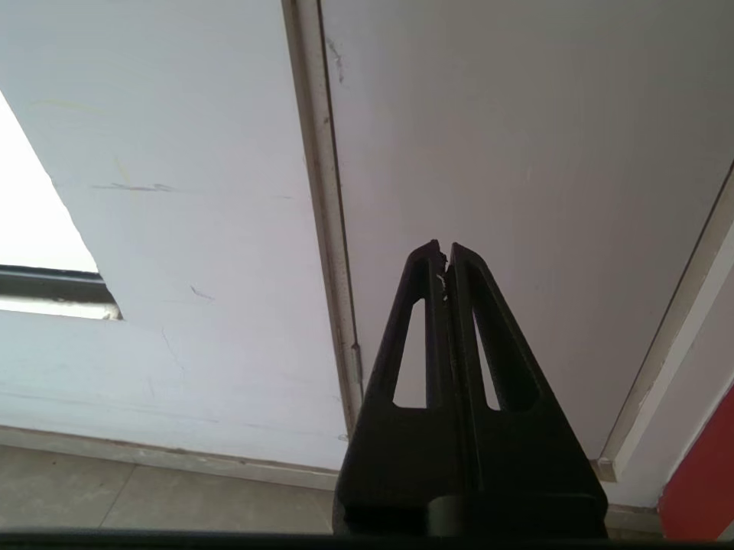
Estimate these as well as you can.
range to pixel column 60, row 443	51 inches
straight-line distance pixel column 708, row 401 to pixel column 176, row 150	36 inches
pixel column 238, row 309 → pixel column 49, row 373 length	22 inches
